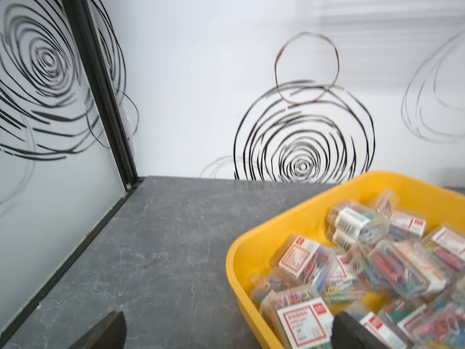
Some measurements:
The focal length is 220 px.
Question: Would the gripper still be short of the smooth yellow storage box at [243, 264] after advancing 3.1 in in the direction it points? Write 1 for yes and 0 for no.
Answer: 1

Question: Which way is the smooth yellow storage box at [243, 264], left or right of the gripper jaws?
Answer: Right.

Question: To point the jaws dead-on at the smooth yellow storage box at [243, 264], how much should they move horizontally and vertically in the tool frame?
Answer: Right: 0.7 in and down: 4.0 in.

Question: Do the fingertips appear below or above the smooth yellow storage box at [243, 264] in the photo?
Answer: Below.

